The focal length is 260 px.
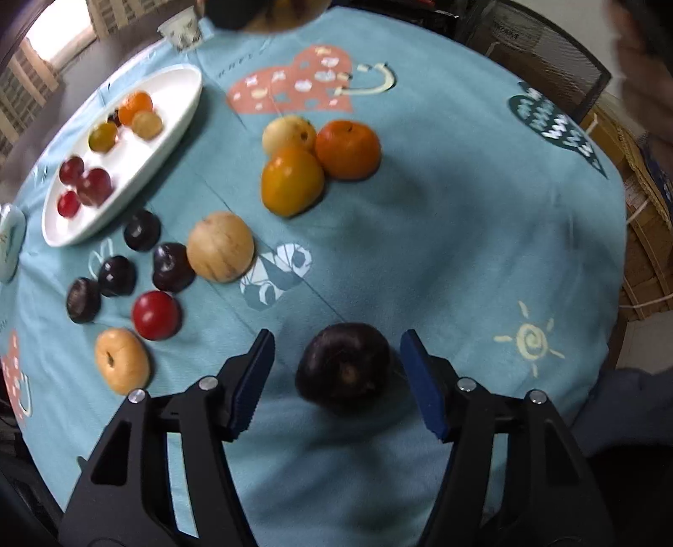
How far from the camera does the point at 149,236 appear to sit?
152 millimetres

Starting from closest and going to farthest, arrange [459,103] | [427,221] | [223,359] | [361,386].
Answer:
1. [361,386]
2. [223,359]
3. [427,221]
4. [459,103]

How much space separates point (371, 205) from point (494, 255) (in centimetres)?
9.0

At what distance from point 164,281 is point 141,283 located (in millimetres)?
40

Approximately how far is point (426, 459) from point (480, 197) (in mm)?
177

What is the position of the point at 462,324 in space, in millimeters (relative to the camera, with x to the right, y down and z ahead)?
(74, 34, 136)

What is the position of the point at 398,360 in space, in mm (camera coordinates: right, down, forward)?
(34, 51, 132)

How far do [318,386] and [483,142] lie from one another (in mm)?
226

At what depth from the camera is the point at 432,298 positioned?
14.3 centimetres

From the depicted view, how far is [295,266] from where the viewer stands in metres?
0.153

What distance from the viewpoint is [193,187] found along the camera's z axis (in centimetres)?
17.2

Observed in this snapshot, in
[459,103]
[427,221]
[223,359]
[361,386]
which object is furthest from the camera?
[459,103]

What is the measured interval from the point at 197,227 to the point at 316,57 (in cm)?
24.5

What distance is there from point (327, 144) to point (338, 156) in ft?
0.035

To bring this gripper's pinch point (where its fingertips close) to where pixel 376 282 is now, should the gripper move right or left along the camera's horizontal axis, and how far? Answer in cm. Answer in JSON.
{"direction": "right", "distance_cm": 2.4}

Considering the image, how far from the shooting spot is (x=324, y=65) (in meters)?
0.220

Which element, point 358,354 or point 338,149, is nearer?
point 358,354

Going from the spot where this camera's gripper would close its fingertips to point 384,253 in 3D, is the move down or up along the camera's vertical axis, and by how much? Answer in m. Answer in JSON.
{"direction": "up", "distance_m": 0.042}

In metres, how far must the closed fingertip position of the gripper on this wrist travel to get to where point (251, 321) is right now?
0.051

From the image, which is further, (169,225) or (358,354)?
(169,225)

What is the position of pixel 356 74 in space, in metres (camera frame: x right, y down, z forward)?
(0.021, -0.200, 0.215)

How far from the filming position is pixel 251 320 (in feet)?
0.468

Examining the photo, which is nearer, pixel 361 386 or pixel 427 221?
pixel 361 386

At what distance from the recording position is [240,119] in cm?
19.4

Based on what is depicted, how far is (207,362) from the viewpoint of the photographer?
133 mm

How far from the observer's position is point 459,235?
15.5 cm

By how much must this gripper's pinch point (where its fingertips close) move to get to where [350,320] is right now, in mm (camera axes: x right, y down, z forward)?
(8, -5, 11)
